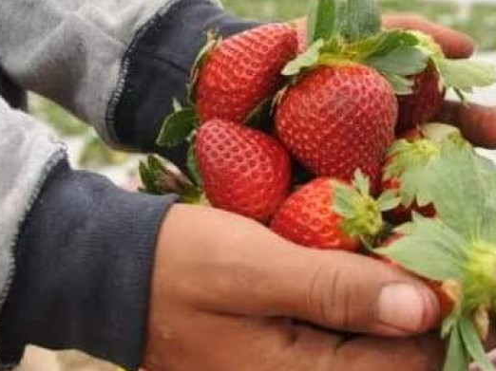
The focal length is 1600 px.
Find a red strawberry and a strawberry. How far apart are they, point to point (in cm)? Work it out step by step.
Red strawberry: at (332, 214), depth ≈ 56.9 cm
Strawberry: at (345, 85), depth ≈ 59.3 cm
Difference across the image ≈ 4.6 cm
Depth difference = 59.3 − 56.9 = 2.4 cm
Distance = √(difference across the image² + depth difference²) = √(4.6² + 2.4²) = 5.2 cm
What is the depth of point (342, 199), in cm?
56.8
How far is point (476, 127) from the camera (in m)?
0.669
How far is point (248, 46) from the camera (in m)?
0.618
